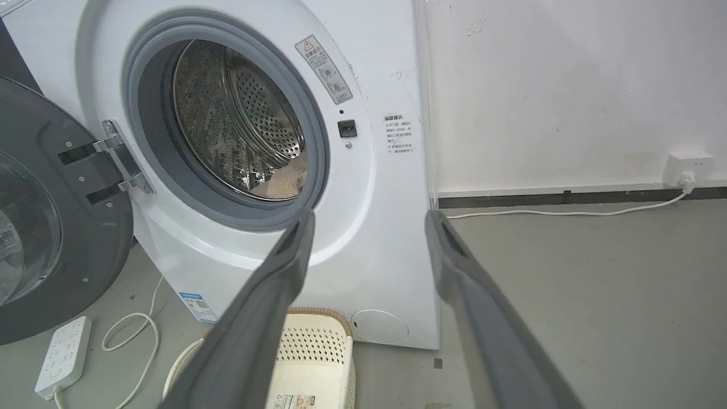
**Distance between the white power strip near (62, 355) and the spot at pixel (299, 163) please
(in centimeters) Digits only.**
81.9

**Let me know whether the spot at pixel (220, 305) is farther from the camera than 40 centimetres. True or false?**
True.

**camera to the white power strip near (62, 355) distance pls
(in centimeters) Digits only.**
69.0

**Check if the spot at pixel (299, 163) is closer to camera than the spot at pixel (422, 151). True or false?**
False.

